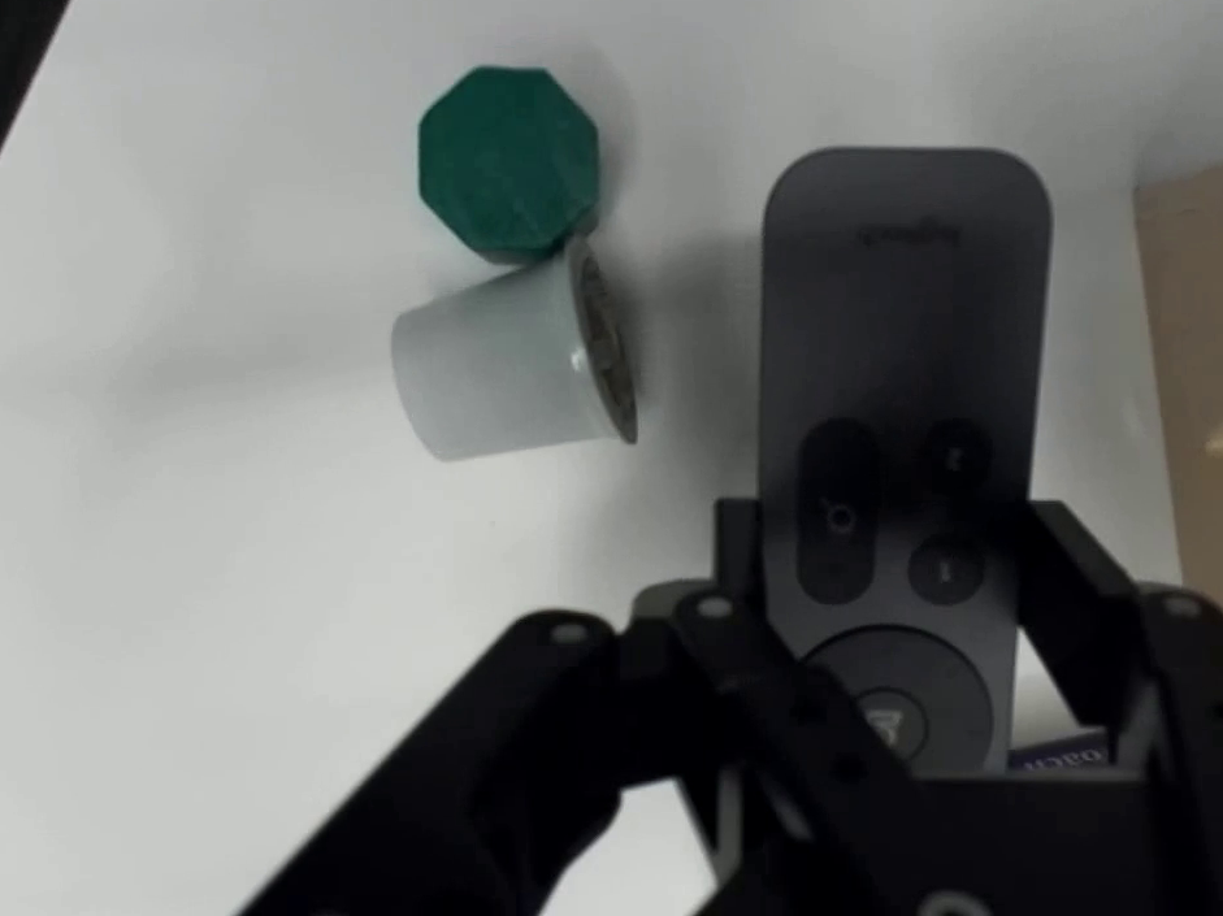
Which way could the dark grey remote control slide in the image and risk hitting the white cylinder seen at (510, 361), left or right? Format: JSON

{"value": "left"}

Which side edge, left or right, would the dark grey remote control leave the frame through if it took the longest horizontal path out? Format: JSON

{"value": "left"}

